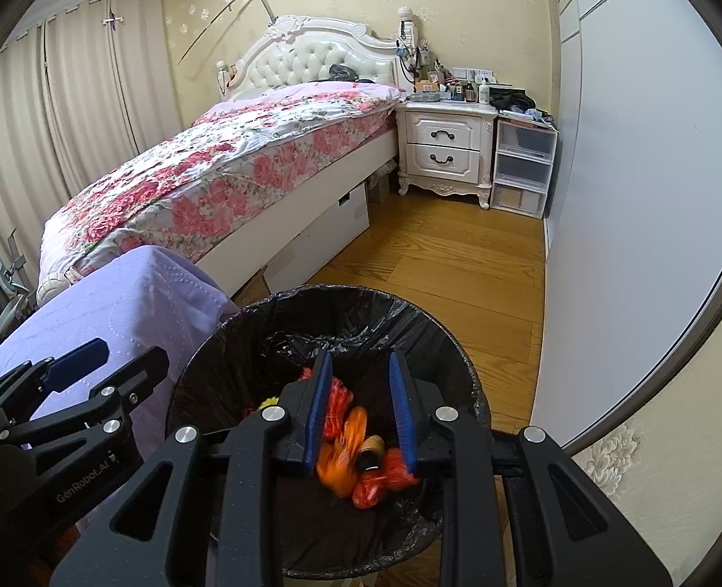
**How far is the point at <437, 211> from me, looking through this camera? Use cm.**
146.9 centimetres, roughly.

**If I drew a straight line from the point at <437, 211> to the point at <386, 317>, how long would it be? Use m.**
About 1.335 metres.

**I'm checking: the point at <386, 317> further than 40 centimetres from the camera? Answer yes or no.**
No.

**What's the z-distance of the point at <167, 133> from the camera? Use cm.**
Maybe 214.4 centimetres.

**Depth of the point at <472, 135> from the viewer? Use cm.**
About 121.1 centimetres from the camera.

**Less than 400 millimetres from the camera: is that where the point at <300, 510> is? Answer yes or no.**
Yes.

